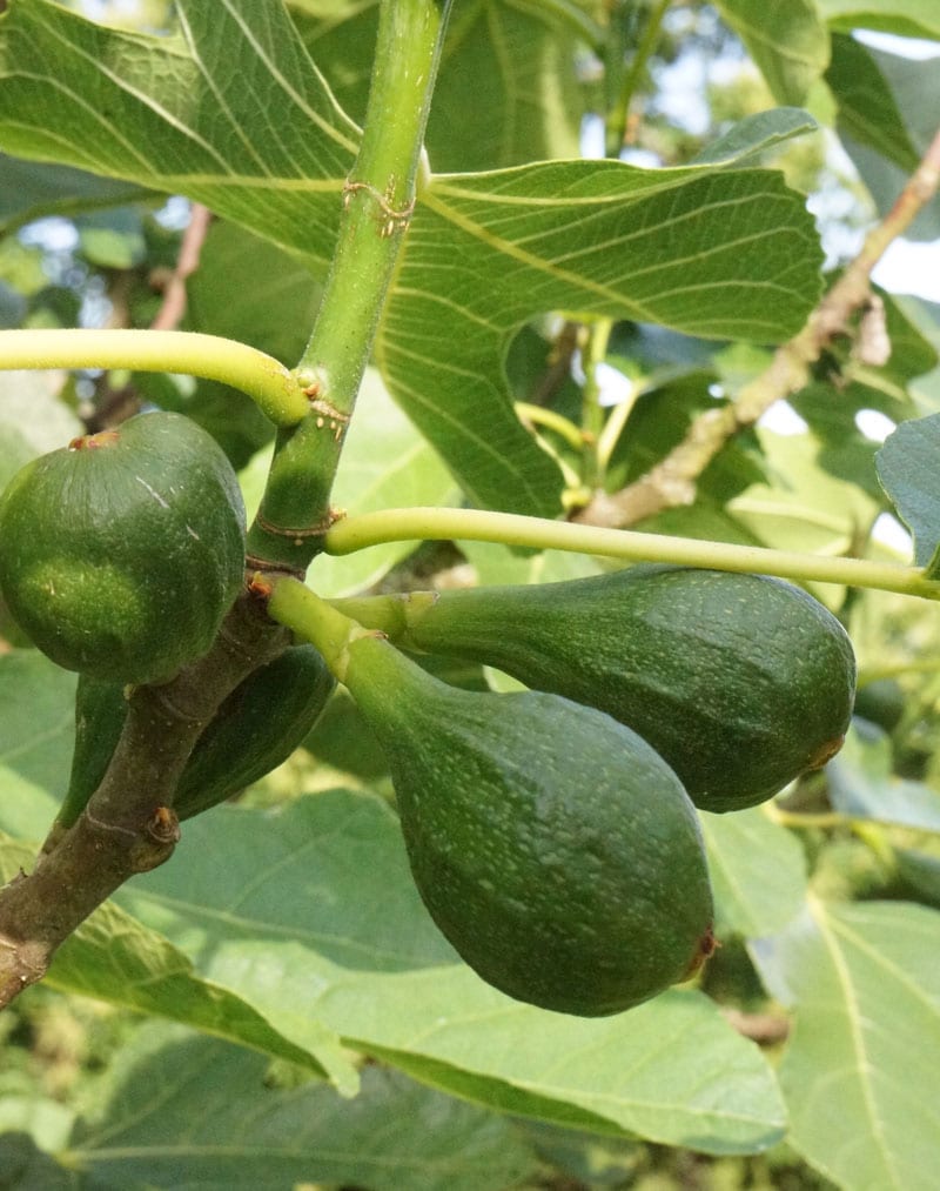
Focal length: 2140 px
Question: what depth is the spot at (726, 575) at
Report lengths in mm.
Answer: That's 282 mm.

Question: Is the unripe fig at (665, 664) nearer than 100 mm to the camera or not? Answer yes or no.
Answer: no

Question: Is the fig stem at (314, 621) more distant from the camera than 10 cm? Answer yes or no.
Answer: yes

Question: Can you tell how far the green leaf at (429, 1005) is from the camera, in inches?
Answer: The depth is 16 in.

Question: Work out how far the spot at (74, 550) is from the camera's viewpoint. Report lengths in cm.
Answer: Roughly 26 cm from the viewpoint.

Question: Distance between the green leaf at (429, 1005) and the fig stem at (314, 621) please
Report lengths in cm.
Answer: The distance is about 15 cm.

